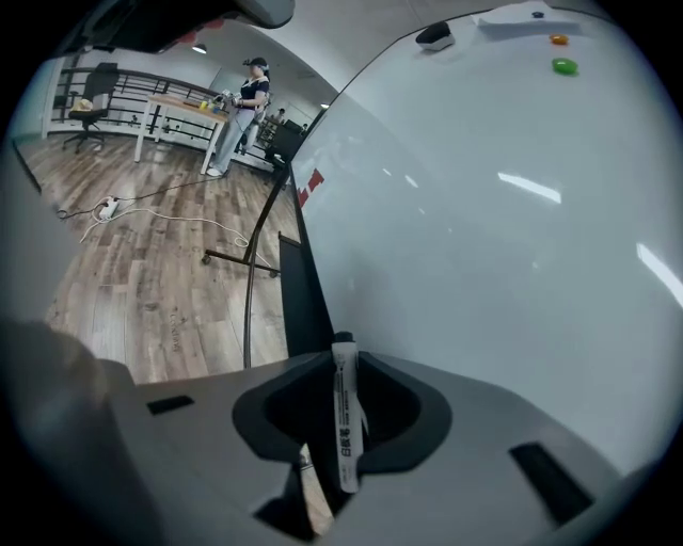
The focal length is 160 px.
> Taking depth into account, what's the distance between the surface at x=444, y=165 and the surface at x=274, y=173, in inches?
145.6 in
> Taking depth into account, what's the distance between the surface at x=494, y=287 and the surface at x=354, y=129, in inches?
14.2 in
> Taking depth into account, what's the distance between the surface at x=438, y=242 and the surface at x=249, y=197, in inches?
100.1 in
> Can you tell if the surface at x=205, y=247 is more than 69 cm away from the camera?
yes
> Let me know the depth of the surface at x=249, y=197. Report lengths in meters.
1.956 m
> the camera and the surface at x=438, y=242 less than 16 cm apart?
yes
